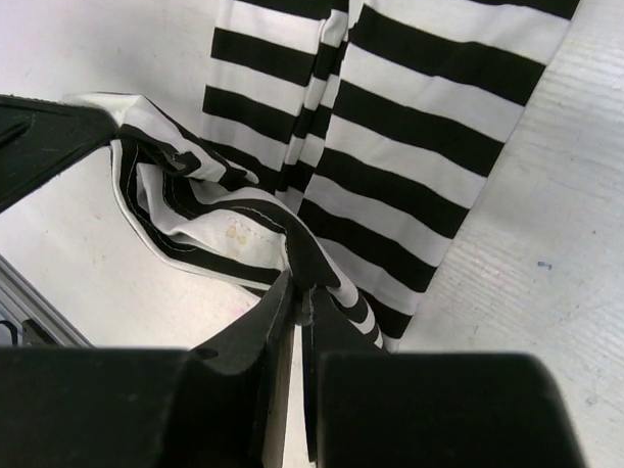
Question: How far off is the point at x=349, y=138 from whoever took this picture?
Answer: Approximately 247 millimetres.

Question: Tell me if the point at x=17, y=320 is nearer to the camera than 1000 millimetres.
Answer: Yes.

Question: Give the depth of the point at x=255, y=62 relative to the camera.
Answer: Approximately 271 millimetres.

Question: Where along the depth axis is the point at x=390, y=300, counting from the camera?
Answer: Approximately 255 millimetres.

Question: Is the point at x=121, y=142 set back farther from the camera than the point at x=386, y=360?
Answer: Yes.

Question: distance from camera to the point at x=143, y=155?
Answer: Approximately 184 millimetres.

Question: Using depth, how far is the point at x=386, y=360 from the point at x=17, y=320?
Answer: Approximately 739 millimetres.

